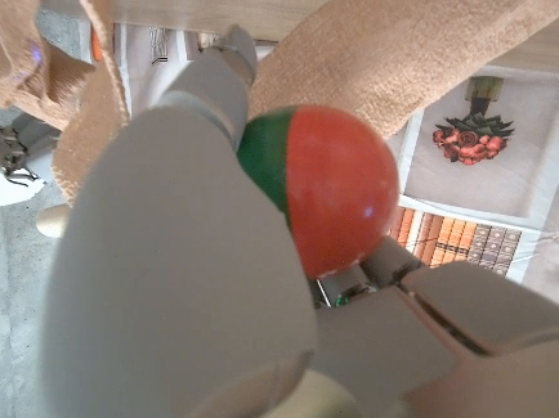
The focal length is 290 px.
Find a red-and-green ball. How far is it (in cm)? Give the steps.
Position in the image: (314, 154)
Endpoints: (286, 109), (371, 251)
Size in the image = √((371 - 286)² + (251 - 109)²) = 165 px
Physical size ≈ 5.3 cm
Depth = focal length · physical size / size in the image = 290 · 5.3 / 165 = 9.3 cm
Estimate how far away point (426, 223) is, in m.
0.470
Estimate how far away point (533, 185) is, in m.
0.402
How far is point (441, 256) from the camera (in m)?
0.467
